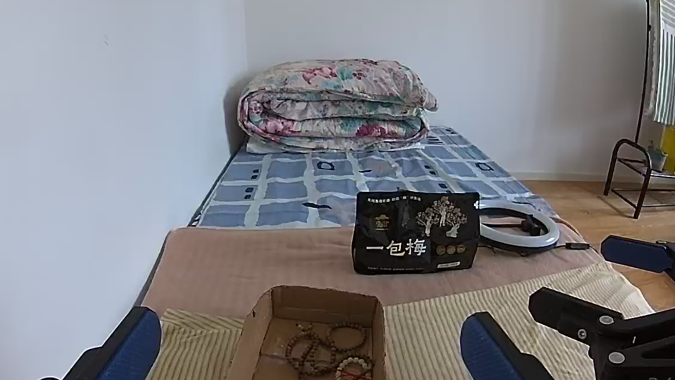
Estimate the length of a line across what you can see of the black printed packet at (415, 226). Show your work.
Actual size ≈ 14.8 cm
Edge pixels: (415, 192), (415, 273)
Size in pixels = 273 - 192 = 81 px
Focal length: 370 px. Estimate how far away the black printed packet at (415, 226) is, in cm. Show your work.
Distance = focal length × actual size / size in pixels = 370 × 14.8 / 81 = 67.6 cm
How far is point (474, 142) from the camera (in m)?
1.839
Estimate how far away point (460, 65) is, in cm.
166.1
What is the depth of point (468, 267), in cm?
64.9
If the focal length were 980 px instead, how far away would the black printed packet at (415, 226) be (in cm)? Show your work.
Distance = focal length × actual size / size in pixels = 980 × 14.8 / 81 = 179.1 cm
